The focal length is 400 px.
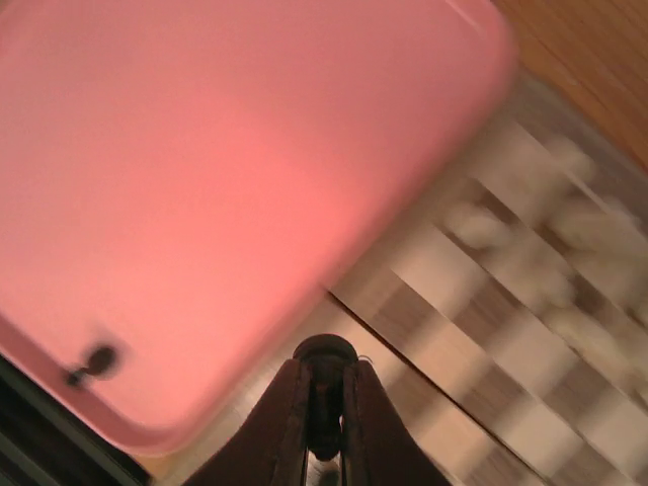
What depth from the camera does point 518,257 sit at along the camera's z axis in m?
0.192

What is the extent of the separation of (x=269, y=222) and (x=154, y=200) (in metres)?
0.065

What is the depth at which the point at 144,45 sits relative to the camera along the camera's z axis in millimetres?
211

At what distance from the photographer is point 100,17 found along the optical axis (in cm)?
21.0

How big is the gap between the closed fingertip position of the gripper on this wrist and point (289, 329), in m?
0.107

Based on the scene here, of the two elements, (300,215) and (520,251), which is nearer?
(520,251)

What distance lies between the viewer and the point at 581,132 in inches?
7.42

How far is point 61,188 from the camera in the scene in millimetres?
217

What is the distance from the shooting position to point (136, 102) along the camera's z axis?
213 millimetres

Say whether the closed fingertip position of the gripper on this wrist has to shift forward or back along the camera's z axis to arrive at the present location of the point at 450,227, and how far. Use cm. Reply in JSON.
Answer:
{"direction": "forward", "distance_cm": 9.6}

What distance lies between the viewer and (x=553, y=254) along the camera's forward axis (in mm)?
192

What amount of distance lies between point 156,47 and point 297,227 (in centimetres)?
12.3

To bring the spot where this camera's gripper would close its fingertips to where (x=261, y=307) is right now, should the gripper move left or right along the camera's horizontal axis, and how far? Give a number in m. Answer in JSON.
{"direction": "left", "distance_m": 0.036}

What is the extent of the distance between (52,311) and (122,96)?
126mm

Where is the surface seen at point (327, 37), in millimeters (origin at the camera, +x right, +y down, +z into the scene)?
(1, -108, 209)

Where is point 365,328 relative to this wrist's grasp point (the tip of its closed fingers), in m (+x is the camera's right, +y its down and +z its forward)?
(0.019, 0.009, 0.101)

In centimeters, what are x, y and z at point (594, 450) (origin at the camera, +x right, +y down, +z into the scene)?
(13.6, 10.5, 19.7)

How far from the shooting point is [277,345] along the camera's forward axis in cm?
19.8

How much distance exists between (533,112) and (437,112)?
0.045 metres

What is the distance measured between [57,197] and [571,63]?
0.288 m

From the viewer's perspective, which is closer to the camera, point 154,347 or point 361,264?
point 361,264

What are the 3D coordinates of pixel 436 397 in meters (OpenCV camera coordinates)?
(0.056, 0.078, 0.197)

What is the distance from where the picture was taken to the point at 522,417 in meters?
0.197

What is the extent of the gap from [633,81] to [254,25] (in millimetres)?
203
